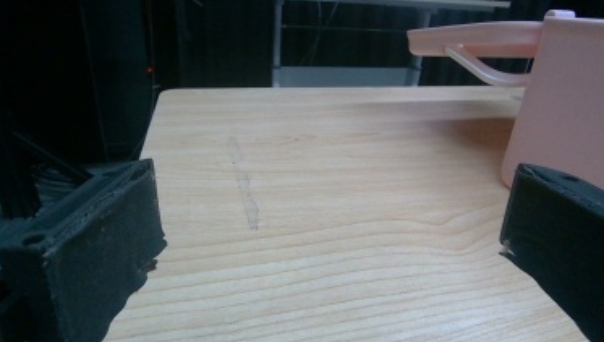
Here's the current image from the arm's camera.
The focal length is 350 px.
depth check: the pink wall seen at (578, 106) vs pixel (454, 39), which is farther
pixel (454, 39)
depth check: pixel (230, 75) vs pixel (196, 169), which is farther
pixel (230, 75)
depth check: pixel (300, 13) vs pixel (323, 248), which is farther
pixel (300, 13)
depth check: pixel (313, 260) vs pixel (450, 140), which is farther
pixel (450, 140)
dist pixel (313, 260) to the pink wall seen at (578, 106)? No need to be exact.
around 24 centimetres
